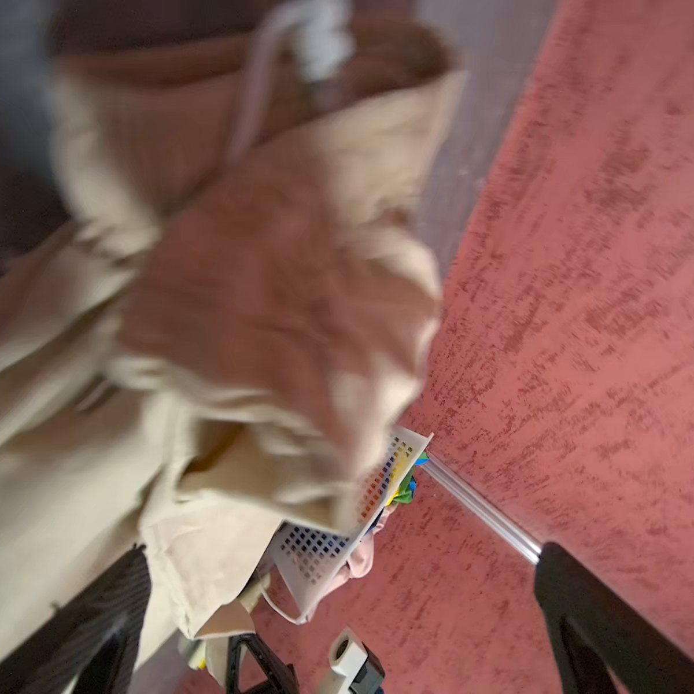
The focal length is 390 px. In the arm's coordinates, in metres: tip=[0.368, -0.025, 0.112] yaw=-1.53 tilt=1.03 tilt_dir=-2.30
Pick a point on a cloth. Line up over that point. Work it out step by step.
Cloth: at (106, 432)
Going straight down, the gripper lands at: (163, 395)
Gap right in the picture ≈ -0.017 m
Gap up in the picture ≈ -0.002 m
Picture right, in the arm's axes = (cos(yaw), sin(yaw)) = (cos(-1.53), sin(-1.53)) = (0.041, -0.999)
Picture up, in the arm's axes = (-sin(yaw), cos(yaw)) = (0.999, 0.041)
Move = gap right × picture right + gap up × picture up = -0.017 × (0.041, -0.999) + (-0.002) × (0.999, 0.041) = (-0.003, 0.017) m
New position = tip + move = (0.368, -0.025) + (-0.003, 0.017) = (0.365, -0.008) m
Distance to move = √((-0.003)² + 0.017²) = 0.017 m
Lined up before the move (within 0.02 m)? 0.017 < 0.02, so yes
